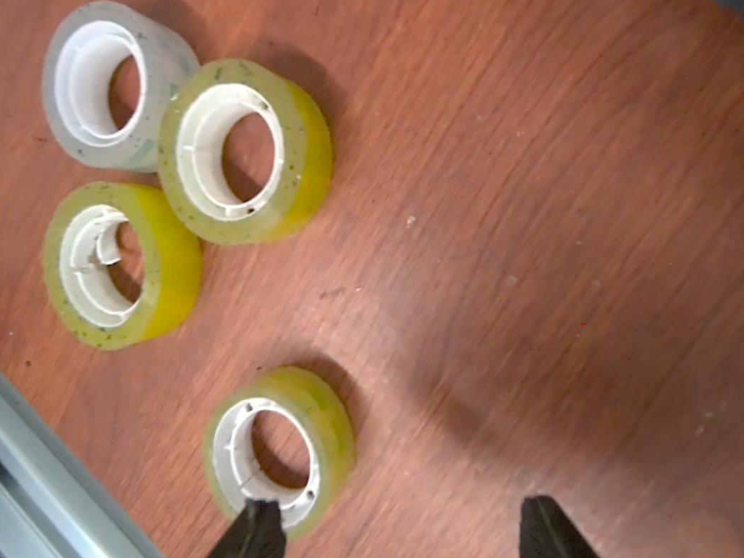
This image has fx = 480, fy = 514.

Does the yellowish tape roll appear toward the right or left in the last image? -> Left.
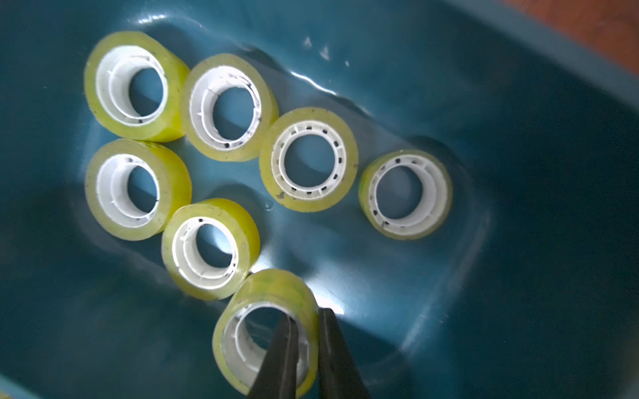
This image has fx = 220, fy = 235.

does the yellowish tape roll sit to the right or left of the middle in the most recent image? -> Left.
